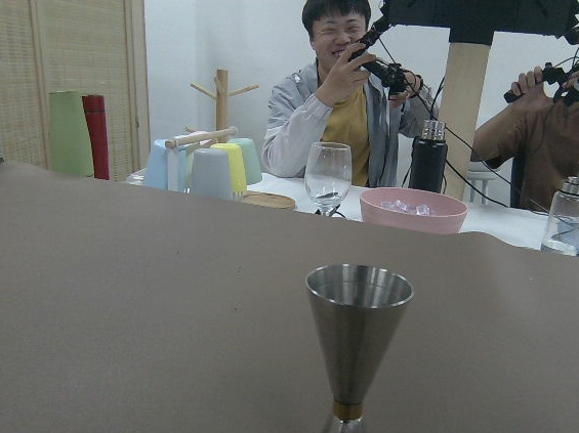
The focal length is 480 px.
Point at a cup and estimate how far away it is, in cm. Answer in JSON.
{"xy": [212, 176], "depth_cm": 80.5}
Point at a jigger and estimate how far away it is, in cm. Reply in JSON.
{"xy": [353, 292], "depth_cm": 23.0}
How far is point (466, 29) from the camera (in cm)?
111.1
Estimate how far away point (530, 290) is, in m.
0.510
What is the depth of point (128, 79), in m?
1.889
